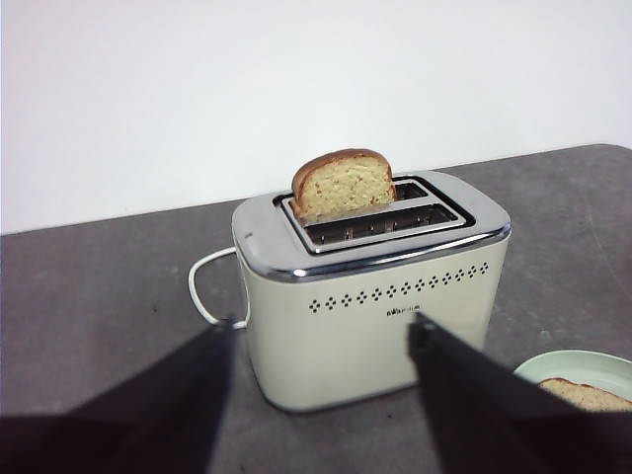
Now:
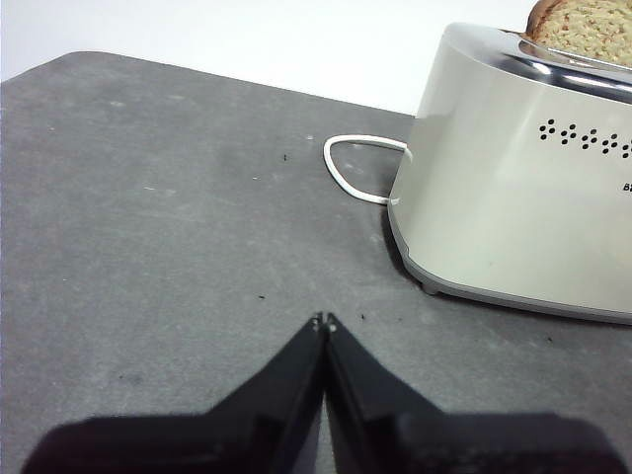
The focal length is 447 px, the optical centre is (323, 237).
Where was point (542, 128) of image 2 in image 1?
[311, 307]
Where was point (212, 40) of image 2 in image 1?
[57, 197]
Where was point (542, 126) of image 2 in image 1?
[310, 306]
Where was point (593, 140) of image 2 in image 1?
[350, 300]
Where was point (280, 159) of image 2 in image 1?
[151, 312]
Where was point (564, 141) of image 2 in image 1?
[330, 308]
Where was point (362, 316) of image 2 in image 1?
[242, 467]
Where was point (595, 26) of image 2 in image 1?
[341, 182]
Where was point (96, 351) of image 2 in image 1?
out of view
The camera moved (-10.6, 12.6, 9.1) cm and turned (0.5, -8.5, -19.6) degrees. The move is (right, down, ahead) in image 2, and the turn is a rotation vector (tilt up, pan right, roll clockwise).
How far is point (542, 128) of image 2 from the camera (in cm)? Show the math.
In image 1: (311, 307)
Lens distortion: small
Without the rotation = (311, 307) rotated by (-0.5, 8.5, 19.6) degrees = (353, 314)
Disparity in x = 353 - 542 = -189 px
Pixels from centre = 353 - 323 = 30 px
Depth = (focal length * move right - pixels from centre * move ahead) / disparity = (447 * (-10.6) - 30 * 9.1) / (-189) = (-4738.2 - 273) / (-189) = -5011.2 / (-189) = 26.5 cm
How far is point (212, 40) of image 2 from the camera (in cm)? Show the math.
In image 1: (57, 197)
Lens distortion: small
Without the rotation = (57, 197) rotated by (-0.5, 8.5, 19.6) degrees = (165, 133)
Disparity in y = 133 - 40 = 93 px
Pixels from centre = 133 - 237 = -104 px
Depth = (focal length * move down - pixels from centre * move ahead) / disparity = (447 * 12.6 - (-104) * 9.1) / 93 = (5632.2 - (-946.4)) / 93 = 6578.6 / 93 = 70.7 cm
